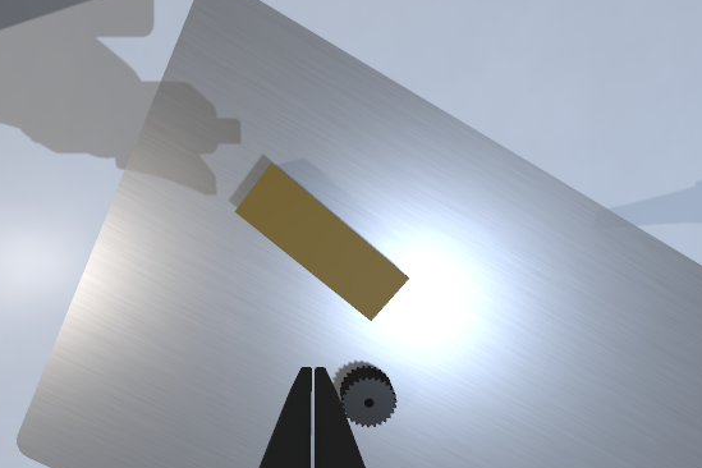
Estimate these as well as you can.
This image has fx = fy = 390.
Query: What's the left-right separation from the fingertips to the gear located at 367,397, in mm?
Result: right: 43 millimetres
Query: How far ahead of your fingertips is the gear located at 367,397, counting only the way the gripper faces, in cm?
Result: 17.2 centimetres
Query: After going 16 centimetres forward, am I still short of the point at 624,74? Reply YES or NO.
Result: YES
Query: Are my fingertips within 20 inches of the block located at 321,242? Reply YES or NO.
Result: YES
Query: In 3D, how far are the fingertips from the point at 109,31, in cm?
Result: 29.9 centimetres
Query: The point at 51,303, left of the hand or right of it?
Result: left
